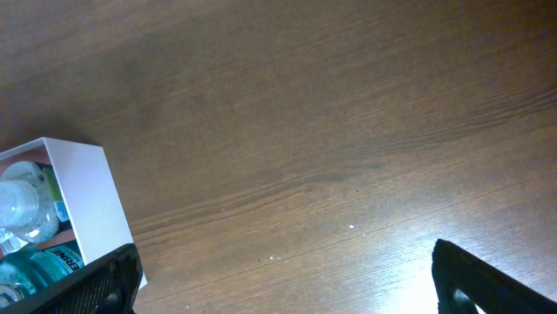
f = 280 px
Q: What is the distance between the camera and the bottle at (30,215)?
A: Depth: 25.7 centimetres.
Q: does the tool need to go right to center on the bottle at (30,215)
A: No.
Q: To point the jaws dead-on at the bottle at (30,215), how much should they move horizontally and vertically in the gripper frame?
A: You'd move 22.7 centimetres left and 8.5 centimetres down.
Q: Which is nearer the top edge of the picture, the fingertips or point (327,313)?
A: The fingertips are nearer the top of the picture than point (327,313).
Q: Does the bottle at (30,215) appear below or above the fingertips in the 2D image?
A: In the 2D image, the bottle at (30,215) is above the fingertips.
